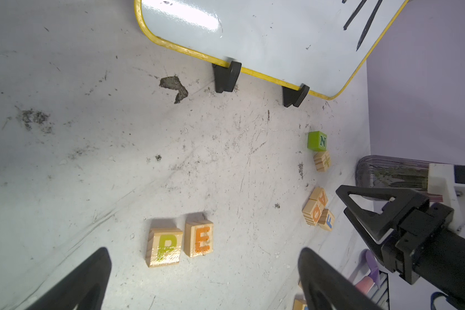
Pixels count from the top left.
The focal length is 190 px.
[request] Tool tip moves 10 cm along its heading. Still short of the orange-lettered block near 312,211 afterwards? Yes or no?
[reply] Yes.
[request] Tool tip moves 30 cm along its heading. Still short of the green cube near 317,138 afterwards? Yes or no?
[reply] No.
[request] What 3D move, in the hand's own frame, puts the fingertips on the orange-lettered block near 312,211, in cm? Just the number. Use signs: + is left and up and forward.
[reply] [-18.1, -14.1, 18.2]
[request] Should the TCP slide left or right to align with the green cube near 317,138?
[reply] right
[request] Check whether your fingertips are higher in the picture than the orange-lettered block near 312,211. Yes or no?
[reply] No.
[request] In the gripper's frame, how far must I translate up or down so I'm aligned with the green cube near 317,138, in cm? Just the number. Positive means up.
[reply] -4.1
